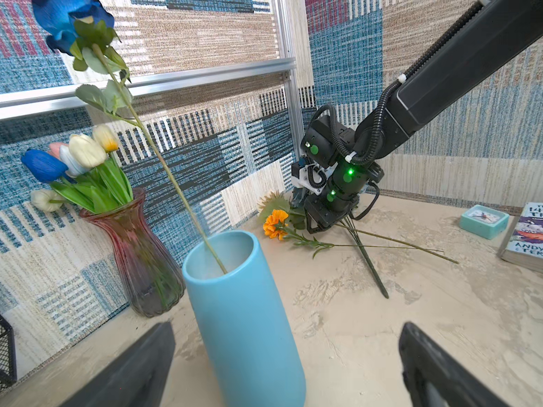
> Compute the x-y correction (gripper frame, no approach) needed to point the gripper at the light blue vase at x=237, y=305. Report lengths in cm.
3.6 cm left; 6.9 cm down
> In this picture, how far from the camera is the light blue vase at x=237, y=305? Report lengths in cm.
19.1 cm
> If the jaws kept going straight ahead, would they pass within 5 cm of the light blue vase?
no
